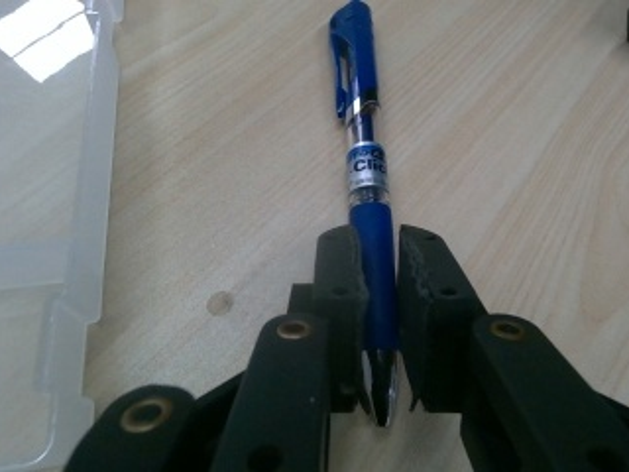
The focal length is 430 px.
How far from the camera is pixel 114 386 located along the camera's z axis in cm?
9.9

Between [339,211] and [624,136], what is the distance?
0.116 m

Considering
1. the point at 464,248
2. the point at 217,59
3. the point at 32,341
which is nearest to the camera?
the point at 32,341

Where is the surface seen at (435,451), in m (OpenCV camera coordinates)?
(0.028, 0.050, 0.097)

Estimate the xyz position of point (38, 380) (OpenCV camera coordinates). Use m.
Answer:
(-0.062, 0.032, 0.098)

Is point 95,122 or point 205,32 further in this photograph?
point 205,32

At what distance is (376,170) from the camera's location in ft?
0.369

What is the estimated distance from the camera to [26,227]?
0.114m

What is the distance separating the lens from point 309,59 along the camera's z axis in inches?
6.04

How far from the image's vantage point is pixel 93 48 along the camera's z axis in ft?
0.478

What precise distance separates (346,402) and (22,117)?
4.92 inches

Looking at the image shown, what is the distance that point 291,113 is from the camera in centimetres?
14.1

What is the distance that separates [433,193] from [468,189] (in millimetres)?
12

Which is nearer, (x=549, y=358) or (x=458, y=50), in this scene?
(x=549, y=358)

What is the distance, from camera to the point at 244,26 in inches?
6.22

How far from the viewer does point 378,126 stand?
0.142 metres

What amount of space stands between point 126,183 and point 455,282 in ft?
0.309

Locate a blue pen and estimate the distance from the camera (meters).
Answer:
(366,160), 0.115 meters
